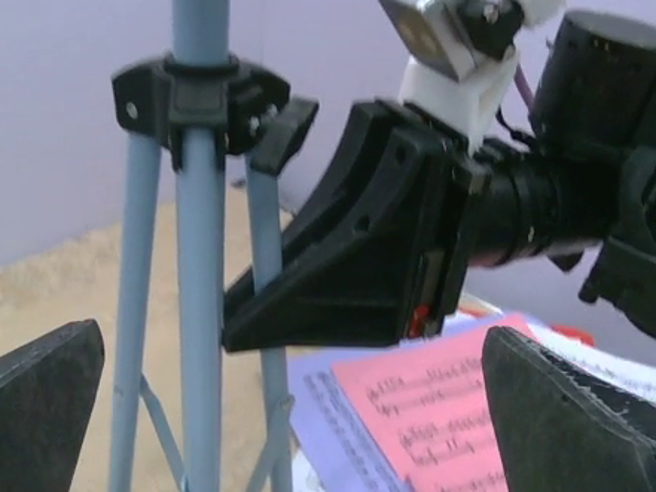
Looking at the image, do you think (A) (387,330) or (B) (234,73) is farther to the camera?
(A) (387,330)

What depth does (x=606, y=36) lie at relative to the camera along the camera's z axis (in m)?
0.26

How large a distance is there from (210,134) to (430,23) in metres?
0.10

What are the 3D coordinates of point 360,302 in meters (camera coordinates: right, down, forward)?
(0.014, 0.025, 0.286)

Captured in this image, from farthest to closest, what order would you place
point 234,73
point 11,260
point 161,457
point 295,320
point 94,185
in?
point 94,185
point 11,260
point 161,457
point 295,320
point 234,73

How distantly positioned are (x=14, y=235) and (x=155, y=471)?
12.90 inches

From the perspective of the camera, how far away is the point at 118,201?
2.454ft

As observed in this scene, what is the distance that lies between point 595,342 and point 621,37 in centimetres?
46.9

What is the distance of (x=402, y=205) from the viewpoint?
0.26 metres

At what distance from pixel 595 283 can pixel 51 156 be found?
1.823 feet

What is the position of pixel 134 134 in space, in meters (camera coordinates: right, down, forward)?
(-0.075, -0.043, 0.247)

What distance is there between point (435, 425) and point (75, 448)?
43.4cm

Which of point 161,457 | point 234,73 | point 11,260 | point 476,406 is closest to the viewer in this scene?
point 234,73

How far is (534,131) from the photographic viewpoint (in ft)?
0.99

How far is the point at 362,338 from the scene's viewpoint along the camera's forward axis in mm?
298

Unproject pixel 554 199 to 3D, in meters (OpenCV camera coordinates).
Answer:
(0.105, -0.022, 0.300)

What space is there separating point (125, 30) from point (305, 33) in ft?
0.71

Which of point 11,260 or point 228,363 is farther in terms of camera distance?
point 11,260

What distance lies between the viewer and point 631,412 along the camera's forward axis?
0.306 ft

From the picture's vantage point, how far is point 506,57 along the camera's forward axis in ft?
0.83

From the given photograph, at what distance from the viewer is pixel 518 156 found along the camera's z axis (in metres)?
0.30

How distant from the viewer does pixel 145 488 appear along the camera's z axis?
0.45 meters

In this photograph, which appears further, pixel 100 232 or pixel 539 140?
pixel 100 232
